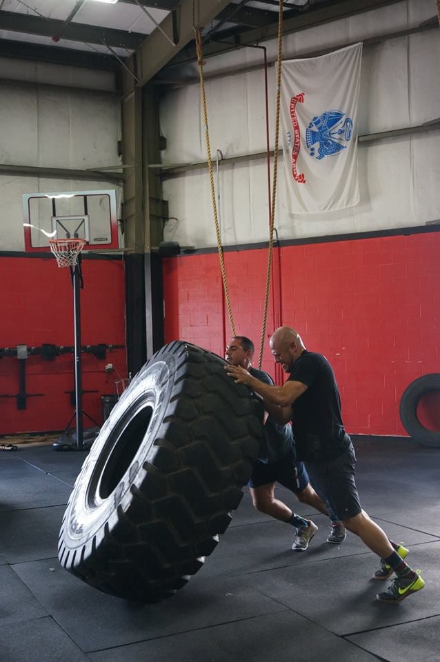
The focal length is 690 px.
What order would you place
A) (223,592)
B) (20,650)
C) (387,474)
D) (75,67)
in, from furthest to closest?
(75,67) → (387,474) → (223,592) → (20,650)

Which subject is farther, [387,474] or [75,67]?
[75,67]

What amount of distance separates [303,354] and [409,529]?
1.75 m

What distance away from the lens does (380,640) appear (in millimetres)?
2926

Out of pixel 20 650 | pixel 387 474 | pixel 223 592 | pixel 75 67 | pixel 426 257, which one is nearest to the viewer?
pixel 20 650

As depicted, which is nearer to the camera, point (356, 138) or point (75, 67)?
point (356, 138)

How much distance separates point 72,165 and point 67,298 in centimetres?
202

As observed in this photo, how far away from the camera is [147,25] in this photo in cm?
941

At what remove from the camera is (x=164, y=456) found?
3.04 metres

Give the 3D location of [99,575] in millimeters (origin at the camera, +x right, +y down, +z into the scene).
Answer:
(-560, 1138, 3197)

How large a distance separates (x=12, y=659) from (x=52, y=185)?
27.0 feet

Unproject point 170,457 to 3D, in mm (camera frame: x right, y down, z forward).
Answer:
(-218, 560, 3037)

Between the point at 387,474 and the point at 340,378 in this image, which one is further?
the point at 340,378

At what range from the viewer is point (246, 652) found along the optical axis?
285cm

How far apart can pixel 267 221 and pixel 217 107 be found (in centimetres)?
191

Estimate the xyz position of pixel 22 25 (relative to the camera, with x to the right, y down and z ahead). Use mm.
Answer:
(-2569, -3968, 8930)

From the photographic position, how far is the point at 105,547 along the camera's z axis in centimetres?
308

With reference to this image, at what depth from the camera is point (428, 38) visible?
839cm

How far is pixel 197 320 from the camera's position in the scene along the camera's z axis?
10.1 metres

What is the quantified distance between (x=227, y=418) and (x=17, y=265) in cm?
723

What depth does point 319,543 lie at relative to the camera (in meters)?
4.38

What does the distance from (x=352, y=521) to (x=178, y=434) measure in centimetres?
107

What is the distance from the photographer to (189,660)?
2793 mm
